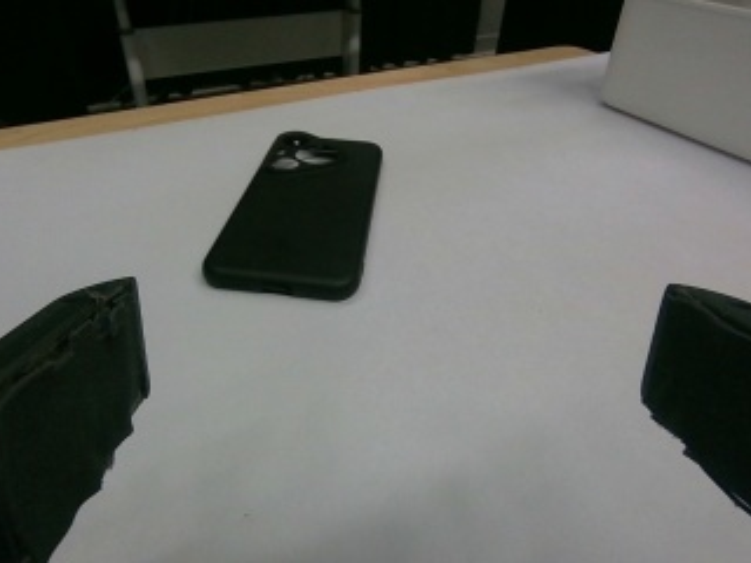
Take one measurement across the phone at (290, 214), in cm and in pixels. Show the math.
Actual size ≈ 7.5 cm
Edge pixels: (237, 205), (366, 227)
Apparent size = √((366 - 237)² + (227 - 205)²) = 131 px
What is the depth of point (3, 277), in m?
0.25
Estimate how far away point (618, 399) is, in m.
0.20
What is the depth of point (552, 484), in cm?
17.5
